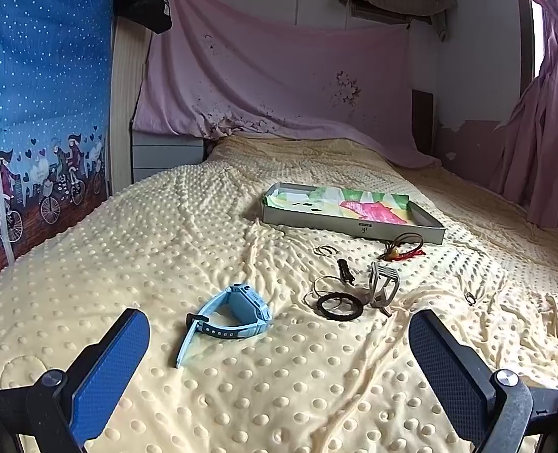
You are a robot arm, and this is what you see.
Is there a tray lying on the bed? Yes, there is.
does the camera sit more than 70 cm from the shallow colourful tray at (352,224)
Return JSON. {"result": false}
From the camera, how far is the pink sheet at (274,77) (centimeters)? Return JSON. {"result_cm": 180.7}
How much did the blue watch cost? Can't tell from the photo.
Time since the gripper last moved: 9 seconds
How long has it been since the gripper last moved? It has been 9 seconds since the gripper last moved.
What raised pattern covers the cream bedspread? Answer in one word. Dots
